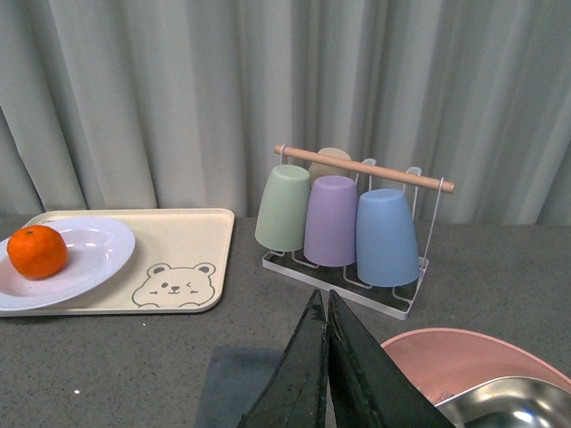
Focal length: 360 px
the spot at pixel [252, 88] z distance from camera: 24 inches.
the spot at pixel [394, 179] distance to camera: 18 inches.
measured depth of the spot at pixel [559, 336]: 18 inches.
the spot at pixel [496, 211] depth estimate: 28 inches.
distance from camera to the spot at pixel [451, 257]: 24 inches.
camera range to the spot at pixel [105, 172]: 26 inches.
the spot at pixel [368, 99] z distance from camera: 25 inches.
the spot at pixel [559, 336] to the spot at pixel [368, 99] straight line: 18 inches.
